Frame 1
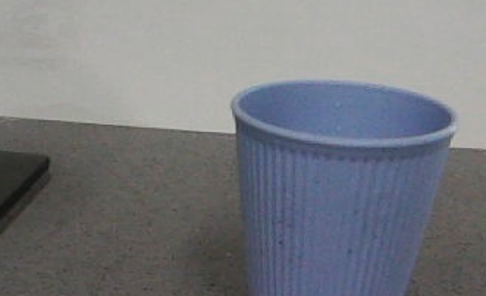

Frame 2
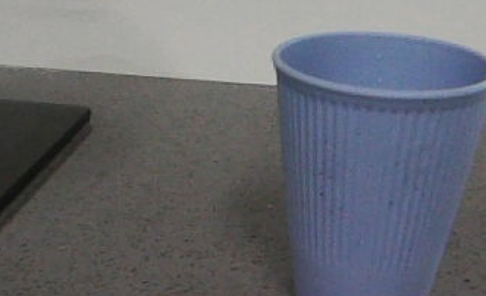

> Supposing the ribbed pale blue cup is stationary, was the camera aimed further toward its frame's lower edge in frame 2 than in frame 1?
Yes.
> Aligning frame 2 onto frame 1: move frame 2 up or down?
Down.
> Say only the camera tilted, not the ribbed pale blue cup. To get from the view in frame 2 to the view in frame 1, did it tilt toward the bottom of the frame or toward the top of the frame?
Toward the top of the frame.
